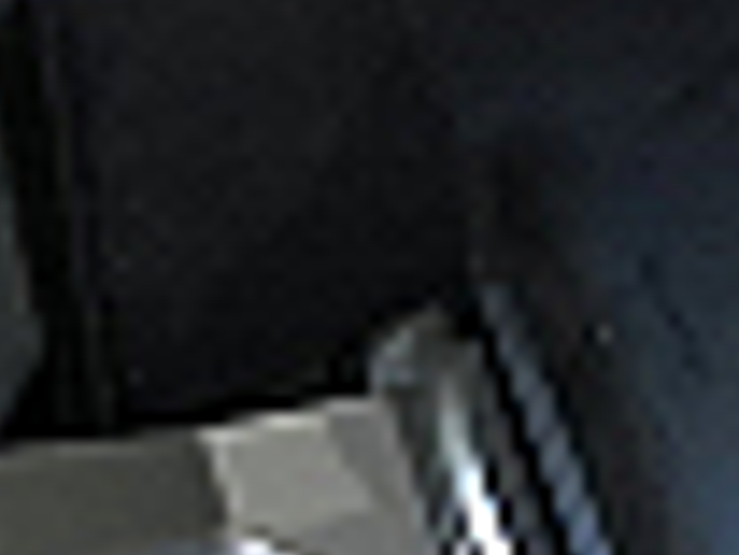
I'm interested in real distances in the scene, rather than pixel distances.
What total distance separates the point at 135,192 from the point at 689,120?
0.25m

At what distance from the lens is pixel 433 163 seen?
0.48 meters

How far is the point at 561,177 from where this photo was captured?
430mm

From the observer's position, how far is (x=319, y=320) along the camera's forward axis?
0.49 meters

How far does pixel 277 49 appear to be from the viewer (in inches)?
20.87

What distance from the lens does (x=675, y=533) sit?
1.280 feet

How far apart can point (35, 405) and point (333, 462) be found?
0.24 m

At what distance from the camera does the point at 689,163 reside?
16.27 inches

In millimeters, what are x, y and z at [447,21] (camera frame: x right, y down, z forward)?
(29, -93, 460)

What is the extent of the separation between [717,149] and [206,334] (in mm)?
217

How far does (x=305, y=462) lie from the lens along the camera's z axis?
291 mm

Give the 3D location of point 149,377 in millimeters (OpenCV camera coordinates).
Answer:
(-92, 42, 515)

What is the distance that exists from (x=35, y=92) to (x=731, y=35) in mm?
311

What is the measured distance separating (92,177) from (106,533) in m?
0.35

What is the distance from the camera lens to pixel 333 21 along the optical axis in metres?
0.52

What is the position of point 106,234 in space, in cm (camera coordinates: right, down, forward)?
(-11.5, -1.8, 54.5)

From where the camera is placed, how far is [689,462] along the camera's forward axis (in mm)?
394
